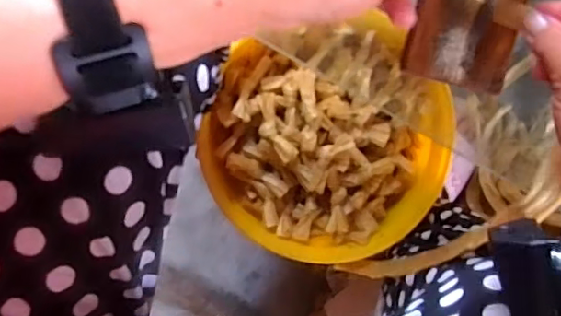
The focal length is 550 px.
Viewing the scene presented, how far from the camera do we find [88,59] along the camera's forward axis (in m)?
0.221

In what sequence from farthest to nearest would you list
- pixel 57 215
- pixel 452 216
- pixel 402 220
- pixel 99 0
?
pixel 402 220
pixel 452 216
pixel 57 215
pixel 99 0

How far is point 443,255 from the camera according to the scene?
0.444 metres

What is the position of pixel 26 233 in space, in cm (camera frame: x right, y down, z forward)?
(-13.0, 3.7, 30.8)

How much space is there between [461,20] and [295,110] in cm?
27.6

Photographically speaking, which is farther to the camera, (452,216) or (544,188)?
(452,216)

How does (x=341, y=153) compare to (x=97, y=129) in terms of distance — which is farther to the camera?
(x=341, y=153)

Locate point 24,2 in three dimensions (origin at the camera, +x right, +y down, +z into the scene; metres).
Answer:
(-0.095, -0.059, 0.213)

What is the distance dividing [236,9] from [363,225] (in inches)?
15.40

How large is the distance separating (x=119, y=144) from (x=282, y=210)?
0.304 meters

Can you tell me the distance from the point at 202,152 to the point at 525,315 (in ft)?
1.105

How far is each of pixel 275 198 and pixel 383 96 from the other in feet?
0.502

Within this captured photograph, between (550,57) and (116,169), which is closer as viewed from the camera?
(550,57)

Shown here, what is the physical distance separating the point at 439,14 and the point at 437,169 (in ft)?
0.960

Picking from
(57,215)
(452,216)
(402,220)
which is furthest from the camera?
(402,220)

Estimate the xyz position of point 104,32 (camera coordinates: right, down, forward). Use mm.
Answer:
(-67, -49, 219)

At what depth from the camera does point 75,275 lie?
32.7cm

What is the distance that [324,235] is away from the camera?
58.5 cm

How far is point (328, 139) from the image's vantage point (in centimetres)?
56.4

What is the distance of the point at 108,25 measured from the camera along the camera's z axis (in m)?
0.218

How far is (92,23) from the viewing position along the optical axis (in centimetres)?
21.6

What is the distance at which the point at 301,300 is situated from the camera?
756 millimetres

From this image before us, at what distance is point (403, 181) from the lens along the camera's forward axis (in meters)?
0.591
